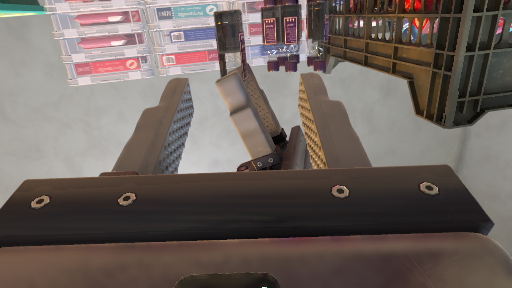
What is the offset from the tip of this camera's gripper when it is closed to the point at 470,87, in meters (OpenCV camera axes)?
(0.234, -0.033, 0.165)

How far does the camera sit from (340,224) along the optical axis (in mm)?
65

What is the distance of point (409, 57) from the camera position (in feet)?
1.269

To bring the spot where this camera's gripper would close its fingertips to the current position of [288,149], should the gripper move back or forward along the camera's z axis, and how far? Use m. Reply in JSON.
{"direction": "forward", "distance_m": 0.122}

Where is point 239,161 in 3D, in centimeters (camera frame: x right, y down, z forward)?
(-10.0, 10.6, 185.8)

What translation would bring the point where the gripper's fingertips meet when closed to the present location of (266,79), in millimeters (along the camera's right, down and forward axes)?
(64, -330, 1540)

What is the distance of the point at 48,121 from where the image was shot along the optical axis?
5.102 ft

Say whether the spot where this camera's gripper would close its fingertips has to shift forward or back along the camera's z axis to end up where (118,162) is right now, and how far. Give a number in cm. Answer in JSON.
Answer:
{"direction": "back", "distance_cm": 5.8}

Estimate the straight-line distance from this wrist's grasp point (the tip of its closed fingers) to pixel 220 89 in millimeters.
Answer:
94

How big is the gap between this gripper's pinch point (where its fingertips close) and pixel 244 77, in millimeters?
106

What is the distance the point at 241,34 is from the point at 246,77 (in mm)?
36

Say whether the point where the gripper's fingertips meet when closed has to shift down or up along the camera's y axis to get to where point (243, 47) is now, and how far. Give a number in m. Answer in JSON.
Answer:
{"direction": "up", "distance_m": 0.054}

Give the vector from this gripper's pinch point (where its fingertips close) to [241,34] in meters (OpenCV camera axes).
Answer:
(-0.006, -0.063, 0.091)

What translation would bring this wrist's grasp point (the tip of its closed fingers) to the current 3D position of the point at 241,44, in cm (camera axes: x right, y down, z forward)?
(-0.6, -5.5, 9.2)

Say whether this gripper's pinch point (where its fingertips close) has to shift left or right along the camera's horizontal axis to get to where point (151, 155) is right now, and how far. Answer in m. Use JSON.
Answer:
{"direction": "left", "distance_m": 0.031}

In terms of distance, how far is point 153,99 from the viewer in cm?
161.9

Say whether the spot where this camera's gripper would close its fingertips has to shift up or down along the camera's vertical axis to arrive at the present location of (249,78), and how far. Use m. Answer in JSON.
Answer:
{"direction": "up", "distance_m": 0.034}

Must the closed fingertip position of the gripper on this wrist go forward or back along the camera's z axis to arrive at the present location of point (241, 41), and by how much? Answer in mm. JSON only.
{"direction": "forward", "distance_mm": 91}
